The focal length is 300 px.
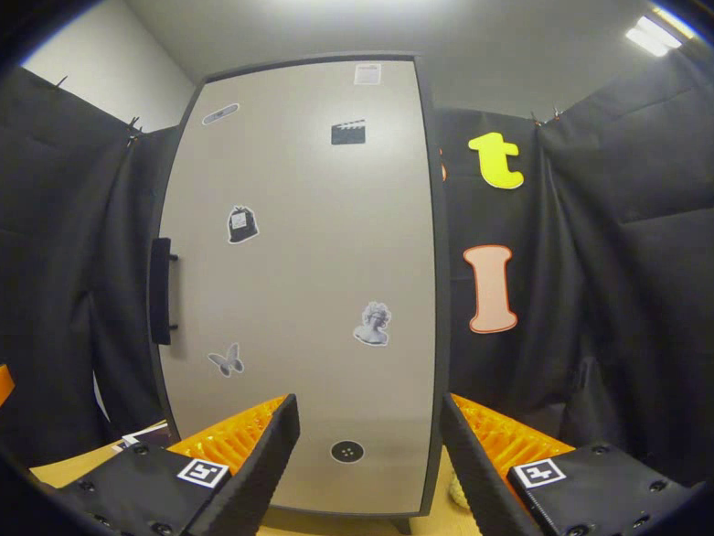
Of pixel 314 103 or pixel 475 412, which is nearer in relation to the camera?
pixel 475 412

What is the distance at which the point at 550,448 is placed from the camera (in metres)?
0.07

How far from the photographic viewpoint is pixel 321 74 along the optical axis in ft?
1.24

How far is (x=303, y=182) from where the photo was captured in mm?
351

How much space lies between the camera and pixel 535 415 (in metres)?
0.69

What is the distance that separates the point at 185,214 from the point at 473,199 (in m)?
0.98

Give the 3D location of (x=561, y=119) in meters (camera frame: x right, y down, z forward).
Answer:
(0.630, -0.538, 0.637)

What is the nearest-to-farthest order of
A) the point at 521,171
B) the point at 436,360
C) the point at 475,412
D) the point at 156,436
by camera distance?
the point at 475,412 → the point at 436,360 → the point at 156,436 → the point at 521,171

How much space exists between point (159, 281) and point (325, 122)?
1.076 feet

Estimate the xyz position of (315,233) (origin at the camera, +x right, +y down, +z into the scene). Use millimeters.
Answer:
(-49, -46, 341)

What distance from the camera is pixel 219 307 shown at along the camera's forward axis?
34.1 cm

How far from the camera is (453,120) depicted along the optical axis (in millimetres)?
1123

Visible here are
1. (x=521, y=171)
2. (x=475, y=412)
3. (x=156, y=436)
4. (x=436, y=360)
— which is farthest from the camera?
(x=521, y=171)

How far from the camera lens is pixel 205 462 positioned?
62mm

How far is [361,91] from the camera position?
366 mm

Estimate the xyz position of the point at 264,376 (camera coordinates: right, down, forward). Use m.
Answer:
(-0.115, 0.150, 0.325)

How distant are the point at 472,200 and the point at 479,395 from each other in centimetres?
81.3

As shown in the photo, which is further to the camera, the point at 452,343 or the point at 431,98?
the point at 452,343

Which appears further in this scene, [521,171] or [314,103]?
[521,171]

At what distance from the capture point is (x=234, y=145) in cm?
36.9

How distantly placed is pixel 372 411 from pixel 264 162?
0.39 metres

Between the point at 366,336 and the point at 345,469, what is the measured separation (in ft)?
0.72

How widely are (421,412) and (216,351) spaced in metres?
0.27
